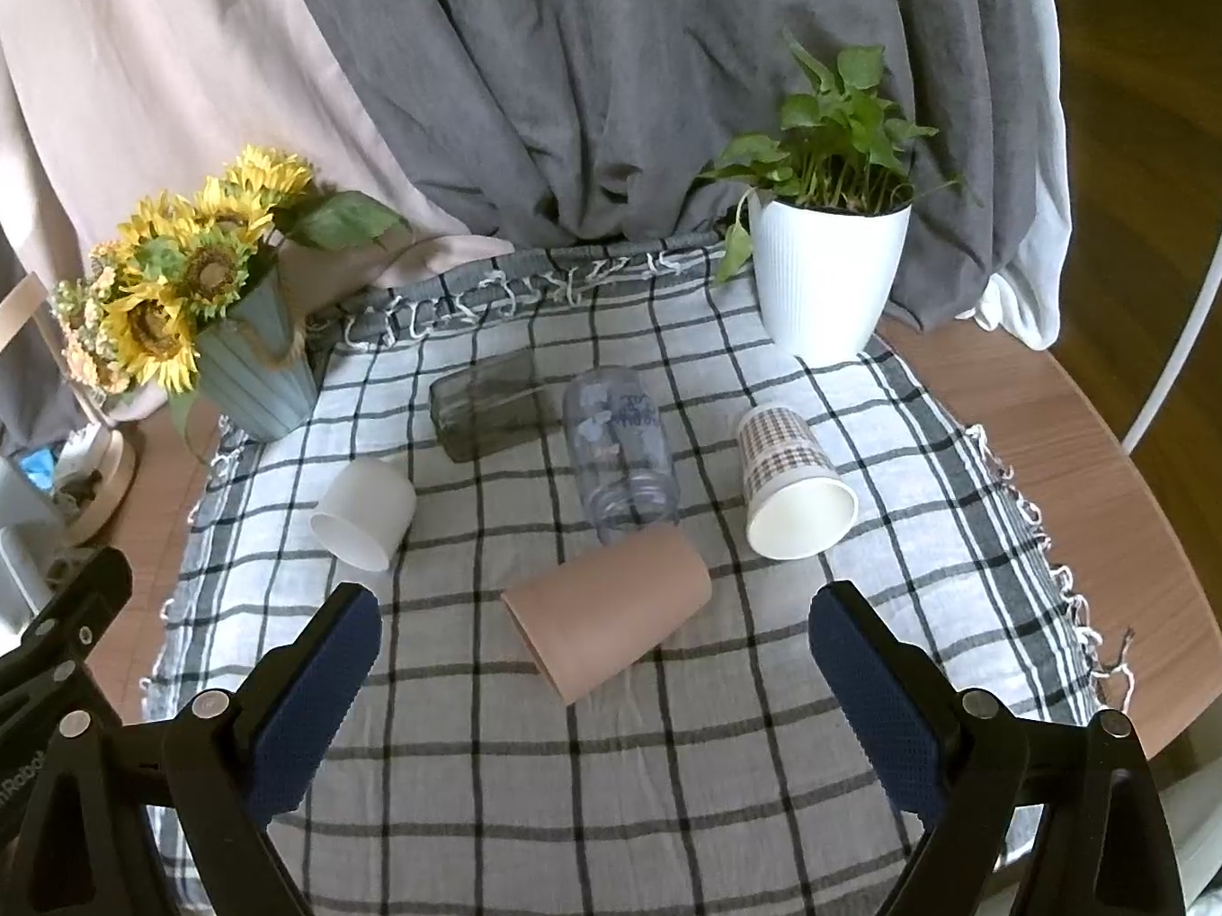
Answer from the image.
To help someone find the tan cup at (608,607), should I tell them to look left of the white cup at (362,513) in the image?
no
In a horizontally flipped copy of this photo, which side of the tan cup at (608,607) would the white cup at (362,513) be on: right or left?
right
